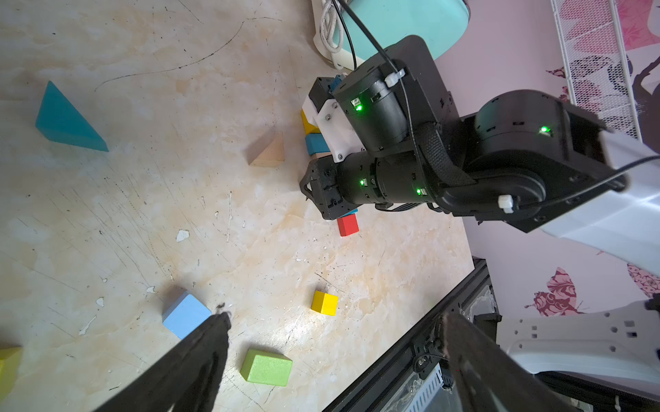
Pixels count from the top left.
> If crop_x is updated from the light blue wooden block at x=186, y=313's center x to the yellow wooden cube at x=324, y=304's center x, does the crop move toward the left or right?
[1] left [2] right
2
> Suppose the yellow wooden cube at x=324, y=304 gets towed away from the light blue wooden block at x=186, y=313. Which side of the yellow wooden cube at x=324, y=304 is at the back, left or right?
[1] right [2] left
2
